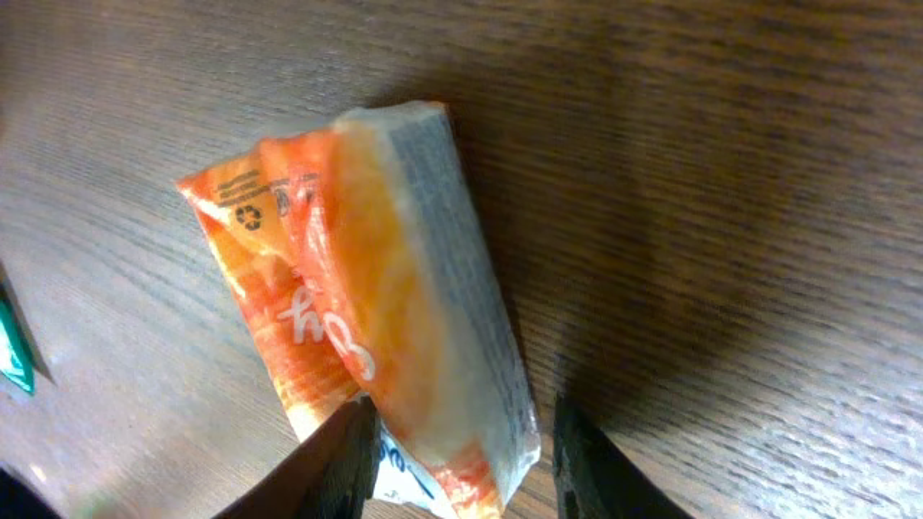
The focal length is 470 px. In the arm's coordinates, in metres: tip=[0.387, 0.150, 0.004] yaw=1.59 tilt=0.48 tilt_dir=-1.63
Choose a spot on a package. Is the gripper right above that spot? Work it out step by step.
Package: at (385, 251)
Spot straight below the gripper: (456, 430)
Gap right in the image ≈ -0.005 m
Gap up in the image ≈ 0.042 m
Image right, in the arm's axes = (cos(yaw), sin(yaw)) = (cos(1.59), sin(1.59)) = (-0.019, 1.000)
Image up, in the arm's axes = (-sin(yaw), cos(yaw)) = (-1.000, -0.019)
Move = gap right × image right + gap up × image up = -0.005 × (-0.019, 1.000) + 0.042 × (-1.000, -0.019) = (-0.042, -0.006) m
Target = tip + move = (0.387, 0.150) + (-0.042, -0.006) = (0.345, 0.144) m
Distance to move = √((-0.042)² + (-0.006)²) = 0.042 m
Lined up (within 0.02 m)? 0.042 ≥ 0.02, so no
